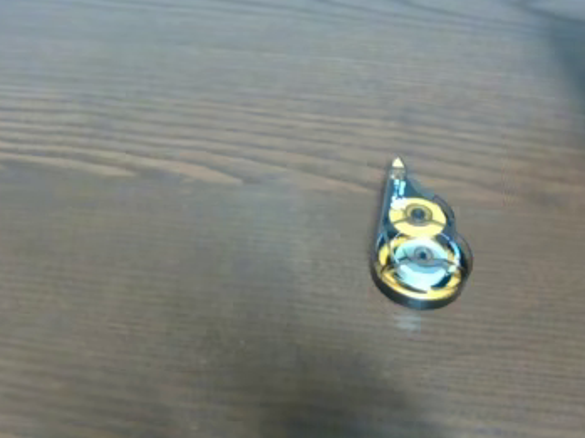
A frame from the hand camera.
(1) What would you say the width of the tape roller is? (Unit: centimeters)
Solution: I'd estimate 4.4 cm.
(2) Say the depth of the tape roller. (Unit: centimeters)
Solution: 25.8 cm, roughly.
